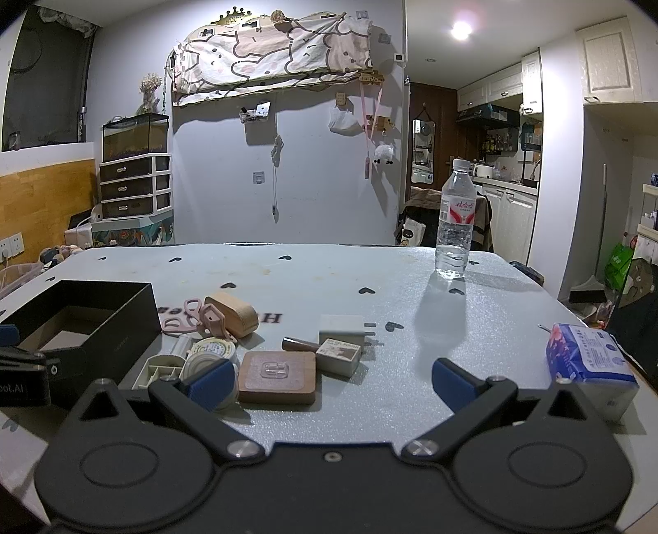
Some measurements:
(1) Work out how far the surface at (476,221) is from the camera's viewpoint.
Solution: Maybe 1.300 meters.
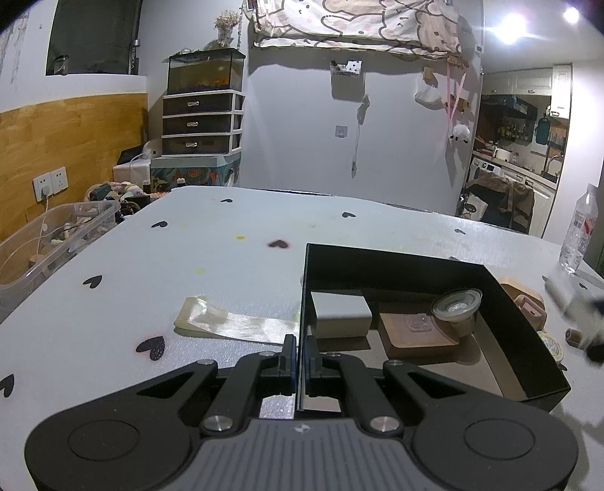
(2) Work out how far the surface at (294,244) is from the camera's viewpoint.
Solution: Maybe 0.414 meters.
